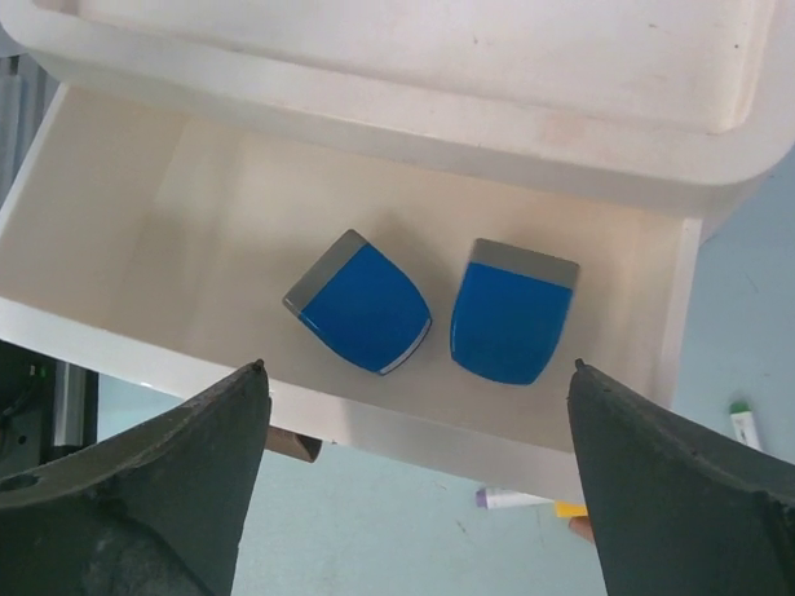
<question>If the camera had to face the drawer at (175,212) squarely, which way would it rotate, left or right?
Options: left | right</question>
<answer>left</answer>
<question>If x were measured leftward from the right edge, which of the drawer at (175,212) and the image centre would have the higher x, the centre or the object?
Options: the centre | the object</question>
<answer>the object</answer>
